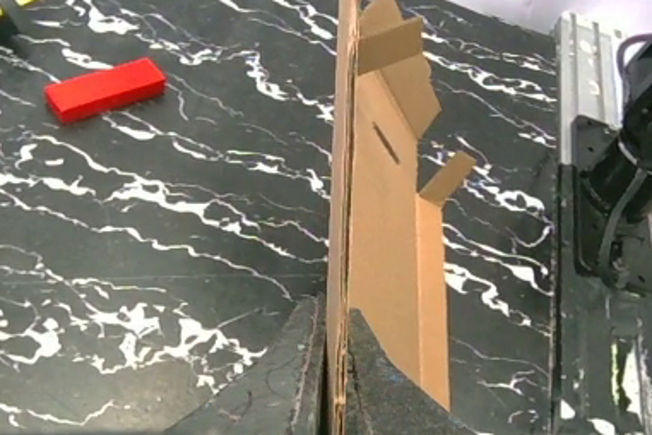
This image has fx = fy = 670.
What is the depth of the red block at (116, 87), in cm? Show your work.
Physical size ≈ 9.0 cm
Edge pixels: (50, 106), (163, 74)
Size in the image = √((163 − 50)² + (106 − 74)²) = 117 px
Depth = focal length × physical size ÷ size in the image = 670 × 9.0 ÷ 117 = 51.5 cm
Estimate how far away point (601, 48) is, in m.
0.762
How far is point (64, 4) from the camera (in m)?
0.569
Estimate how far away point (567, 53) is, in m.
0.736
